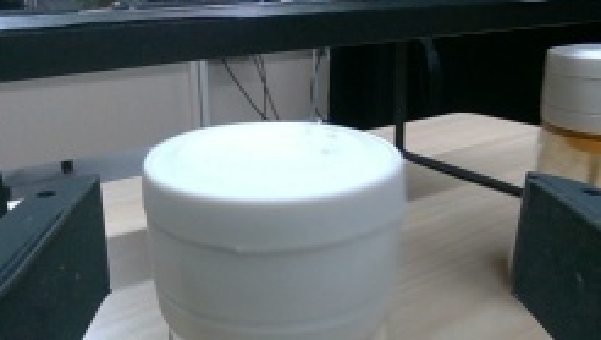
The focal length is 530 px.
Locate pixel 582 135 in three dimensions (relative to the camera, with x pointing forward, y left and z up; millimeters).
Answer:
(224, -115, 14)

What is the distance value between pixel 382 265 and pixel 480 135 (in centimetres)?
49.5

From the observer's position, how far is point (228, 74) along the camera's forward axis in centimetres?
165.5

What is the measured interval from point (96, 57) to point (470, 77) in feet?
4.333

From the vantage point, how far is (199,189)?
0.276ft

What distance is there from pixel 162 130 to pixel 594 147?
146.0cm

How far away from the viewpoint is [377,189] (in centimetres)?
8.6

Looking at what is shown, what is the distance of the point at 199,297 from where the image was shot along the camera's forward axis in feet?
0.292

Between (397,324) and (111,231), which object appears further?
(111,231)

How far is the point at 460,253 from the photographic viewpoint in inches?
12.61

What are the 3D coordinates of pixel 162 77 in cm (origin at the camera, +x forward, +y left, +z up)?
(152.6, 40.5, 27.1)

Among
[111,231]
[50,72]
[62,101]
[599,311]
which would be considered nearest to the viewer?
[599,311]

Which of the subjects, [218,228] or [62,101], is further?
[62,101]

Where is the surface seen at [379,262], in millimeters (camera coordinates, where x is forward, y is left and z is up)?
(92, -13, -16)

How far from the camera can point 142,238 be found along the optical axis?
35.2 cm

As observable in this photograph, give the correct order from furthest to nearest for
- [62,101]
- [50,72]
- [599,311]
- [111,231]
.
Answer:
[62,101] → [111,231] → [50,72] → [599,311]

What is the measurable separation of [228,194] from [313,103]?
180.8cm

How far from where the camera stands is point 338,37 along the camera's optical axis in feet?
0.703

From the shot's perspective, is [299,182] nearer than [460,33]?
Yes

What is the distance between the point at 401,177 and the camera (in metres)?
0.094

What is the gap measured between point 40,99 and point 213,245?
4.773 ft

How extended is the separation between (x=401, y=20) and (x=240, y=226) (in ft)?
0.574

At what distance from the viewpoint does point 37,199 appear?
8.6 cm
